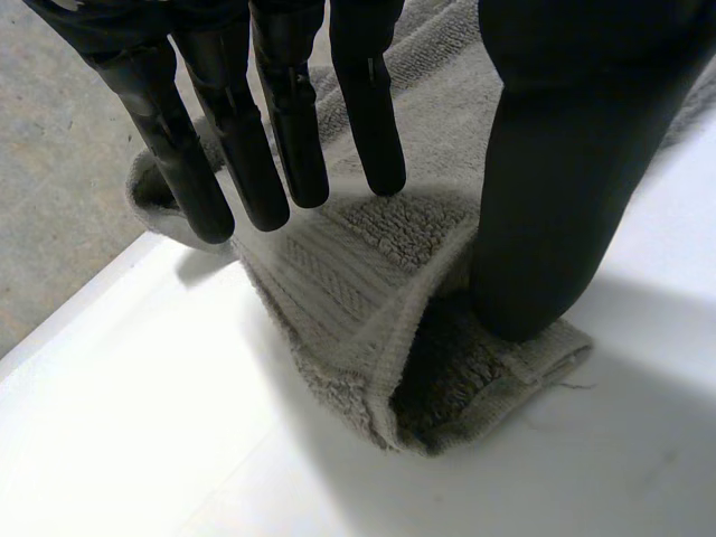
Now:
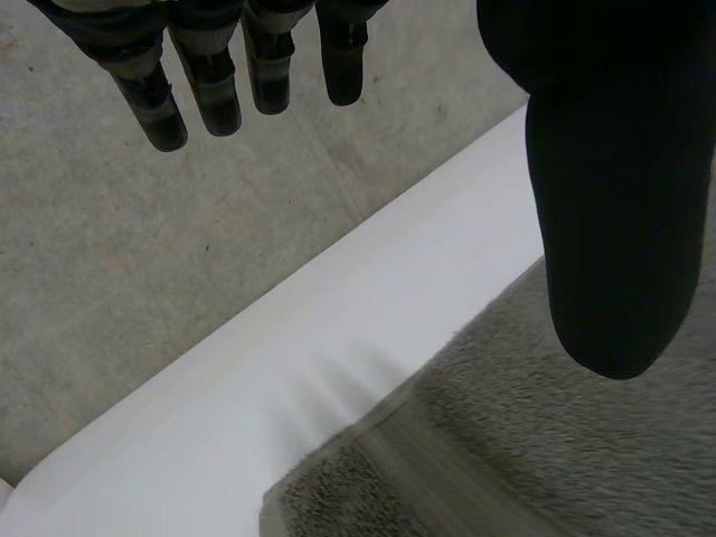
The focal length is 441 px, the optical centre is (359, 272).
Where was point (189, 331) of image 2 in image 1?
[126, 227]
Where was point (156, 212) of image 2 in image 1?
[64, 100]
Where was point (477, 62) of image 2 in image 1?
out of view
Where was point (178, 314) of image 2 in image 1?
[111, 210]
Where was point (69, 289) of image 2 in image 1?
out of view
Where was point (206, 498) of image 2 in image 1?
[138, 334]
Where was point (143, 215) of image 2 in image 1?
[51, 104]
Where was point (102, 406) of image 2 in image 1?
[49, 308]
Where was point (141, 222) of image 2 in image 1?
[50, 112]
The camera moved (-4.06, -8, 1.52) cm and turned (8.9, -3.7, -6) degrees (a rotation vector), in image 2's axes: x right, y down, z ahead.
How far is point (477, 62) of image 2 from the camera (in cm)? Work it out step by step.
Match in image 1: out of view, so can't triangulate
Estimated depth ~ 72.4 cm
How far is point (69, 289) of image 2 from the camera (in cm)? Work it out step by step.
Match in image 1: out of view, so can't triangulate
Estimated depth ~ 53.6 cm
